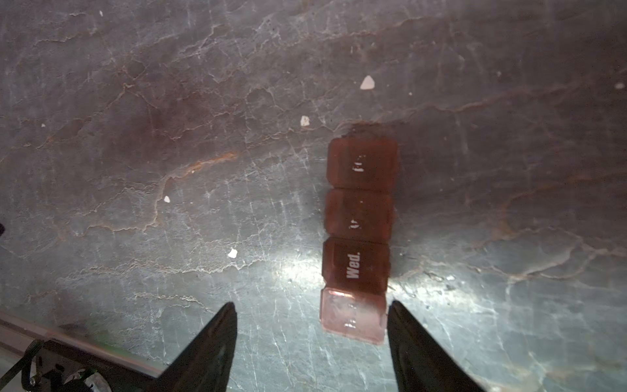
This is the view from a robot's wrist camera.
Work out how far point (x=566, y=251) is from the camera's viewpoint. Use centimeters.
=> about 12.2 centimeters
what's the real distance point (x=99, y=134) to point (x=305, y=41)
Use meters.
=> about 0.223 meters
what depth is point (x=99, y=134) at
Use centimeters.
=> about 22.1 centimeters
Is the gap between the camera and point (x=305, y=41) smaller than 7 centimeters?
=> no
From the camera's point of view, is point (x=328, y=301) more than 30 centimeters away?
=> no
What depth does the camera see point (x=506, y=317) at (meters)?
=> about 0.132 meters
